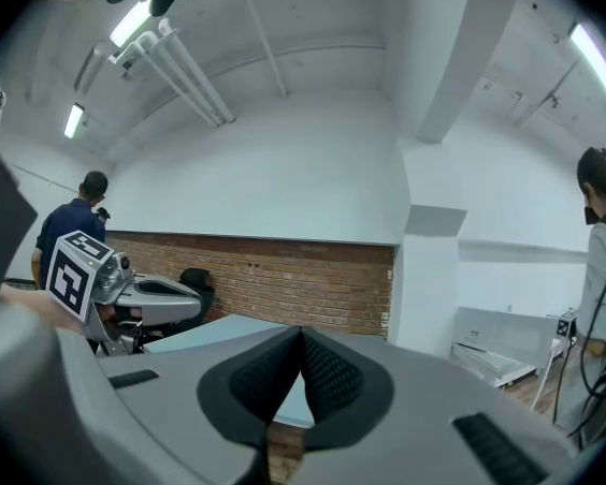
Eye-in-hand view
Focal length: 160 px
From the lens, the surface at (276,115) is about 1.4 m away.
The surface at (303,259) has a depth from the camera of 1.2 m.
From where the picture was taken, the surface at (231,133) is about 1.5 m away.
